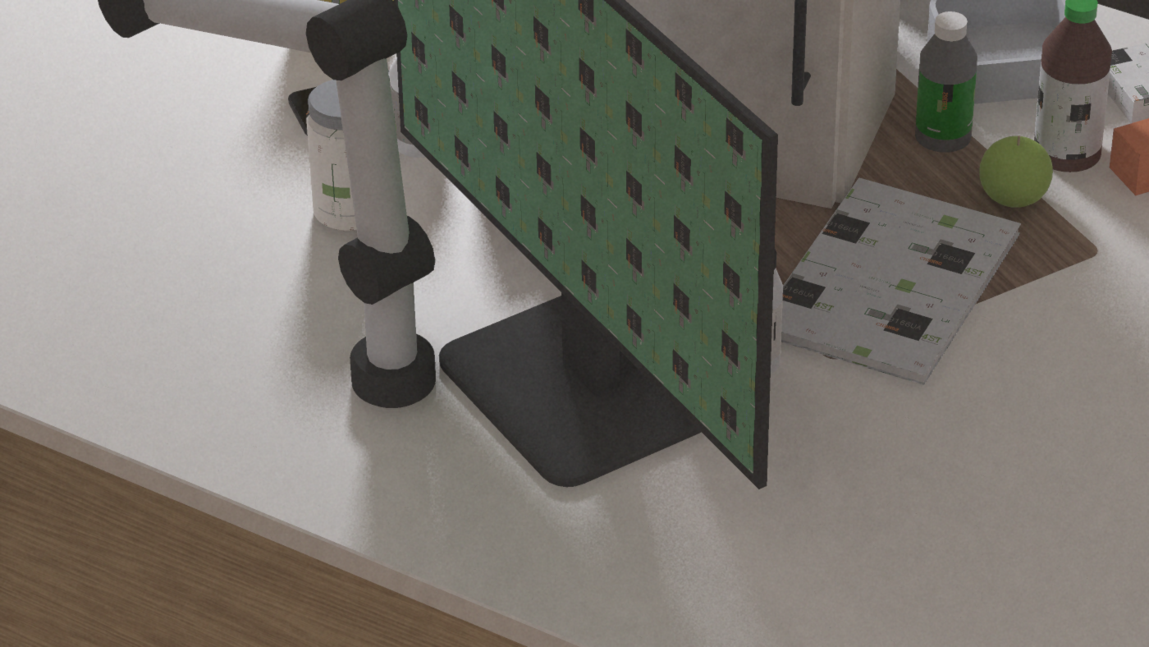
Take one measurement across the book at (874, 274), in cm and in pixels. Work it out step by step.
Physical size ≈ 16.6 cm
Edges: (805, 253), (974, 305)
Apparent size = √((974 − 805)² + (305 − 253)²) = 177 px
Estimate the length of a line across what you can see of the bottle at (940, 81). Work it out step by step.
Physical size ≈ 5.3 cm
Edges: (919, 80), (975, 84)
Apparent size = √((975 − 919)² + (84 − 80)²) = 56 px
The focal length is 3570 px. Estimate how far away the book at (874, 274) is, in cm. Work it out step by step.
Depth = focal length × physical size / apparent size = 3570 × 16.6 / 177 = 334.8 cm
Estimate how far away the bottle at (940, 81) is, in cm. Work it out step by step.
Depth = focal length × physical size / apparent size = 3570 × 5.3 / 56 = 337.9 cm
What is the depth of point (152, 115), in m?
3.489
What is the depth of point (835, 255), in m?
3.289
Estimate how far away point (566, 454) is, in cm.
308.8
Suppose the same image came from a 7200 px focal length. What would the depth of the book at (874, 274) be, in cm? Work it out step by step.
Depth = focal length × physical size / apparent size = 7200 × 16.6 / 177 = 675.3 cm
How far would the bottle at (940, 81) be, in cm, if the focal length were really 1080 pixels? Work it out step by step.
Depth = focal length × physical size / apparent size = 1080 × 5.3 / 56 = 102.2 cm
